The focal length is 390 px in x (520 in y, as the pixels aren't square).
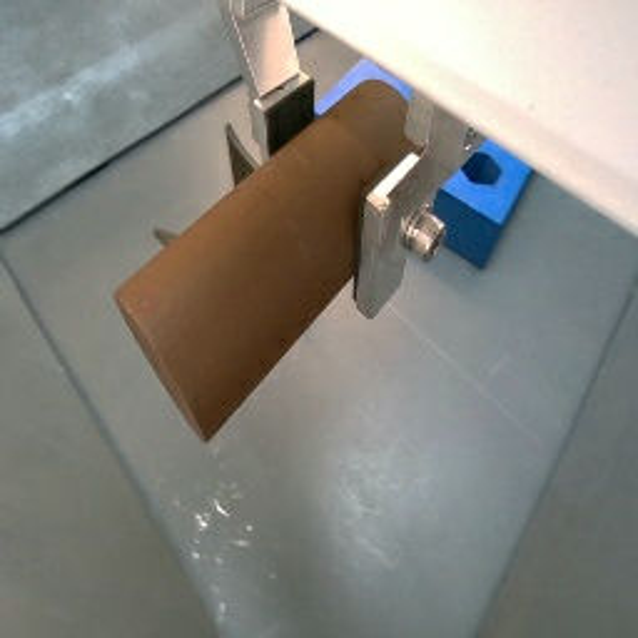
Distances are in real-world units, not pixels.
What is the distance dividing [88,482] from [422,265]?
1.089ft

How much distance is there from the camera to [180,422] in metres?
0.329

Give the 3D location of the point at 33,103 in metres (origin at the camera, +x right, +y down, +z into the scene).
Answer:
(-0.317, -0.184, 0.439)

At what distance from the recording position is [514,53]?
5.7 centimetres

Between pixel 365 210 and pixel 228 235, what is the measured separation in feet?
0.121

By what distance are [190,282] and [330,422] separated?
0.248m

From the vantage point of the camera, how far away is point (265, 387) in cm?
34.4

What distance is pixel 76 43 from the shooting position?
1.507ft

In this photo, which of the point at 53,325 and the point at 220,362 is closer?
the point at 220,362

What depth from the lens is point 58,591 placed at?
22.0 cm

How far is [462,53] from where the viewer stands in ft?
0.207

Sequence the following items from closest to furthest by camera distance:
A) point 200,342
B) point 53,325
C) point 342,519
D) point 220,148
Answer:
point 200,342 → point 342,519 → point 53,325 → point 220,148

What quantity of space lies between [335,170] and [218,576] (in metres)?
0.248

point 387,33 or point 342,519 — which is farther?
point 342,519

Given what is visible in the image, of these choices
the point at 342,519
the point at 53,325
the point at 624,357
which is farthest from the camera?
the point at 53,325

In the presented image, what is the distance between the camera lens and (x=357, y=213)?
0.114m

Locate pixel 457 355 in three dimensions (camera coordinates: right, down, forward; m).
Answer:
(0.134, 0.025, 0.358)

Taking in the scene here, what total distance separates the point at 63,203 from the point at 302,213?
45.5 centimetres

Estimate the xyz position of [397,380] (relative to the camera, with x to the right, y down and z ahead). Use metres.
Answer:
(0.076, 0.041, 0.347)

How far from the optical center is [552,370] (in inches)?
13.81

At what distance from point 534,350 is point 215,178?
37.3cm

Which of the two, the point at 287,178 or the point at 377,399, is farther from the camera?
the point at 377,399

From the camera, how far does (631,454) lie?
0.896 feet
